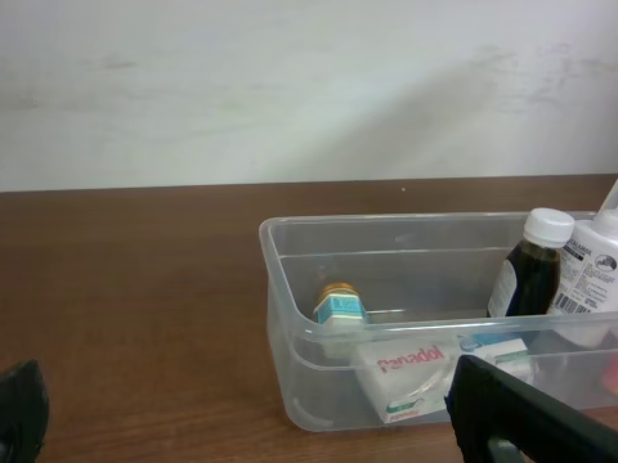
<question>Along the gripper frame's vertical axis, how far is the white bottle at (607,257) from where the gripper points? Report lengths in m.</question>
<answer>Move the gripper 0.086 meters down.</answer>
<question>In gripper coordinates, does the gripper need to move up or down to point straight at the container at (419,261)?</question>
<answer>You'd move down.</answer>
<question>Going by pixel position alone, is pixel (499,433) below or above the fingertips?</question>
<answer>In the picture, pixel (499,433) is below the fingertips.</answer>
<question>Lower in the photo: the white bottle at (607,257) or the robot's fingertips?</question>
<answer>In the photo, the robot's fingertips appear lower than the white bottle at (607,257).</answer>
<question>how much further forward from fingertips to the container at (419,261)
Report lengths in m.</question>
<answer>0.235 meters ahead.</answer>
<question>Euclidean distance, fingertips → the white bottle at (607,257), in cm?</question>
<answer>The white bottle at (607,257) is 35.6 centimeters away.</answer>
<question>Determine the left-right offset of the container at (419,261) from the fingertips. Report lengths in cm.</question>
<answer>Something like 14.0 centimeters right.</answer>
